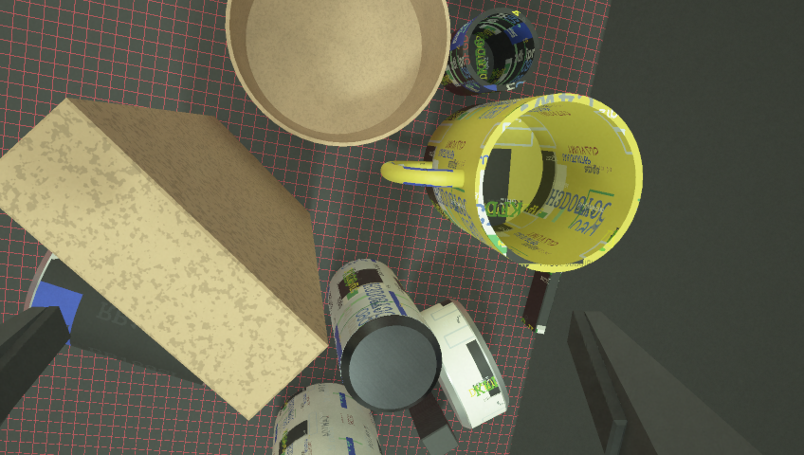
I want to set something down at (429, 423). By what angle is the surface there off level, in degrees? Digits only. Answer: 90
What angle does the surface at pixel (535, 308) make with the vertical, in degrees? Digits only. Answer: 1
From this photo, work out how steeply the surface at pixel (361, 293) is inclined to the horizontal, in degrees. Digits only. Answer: 90
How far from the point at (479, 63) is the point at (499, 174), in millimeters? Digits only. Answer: 81
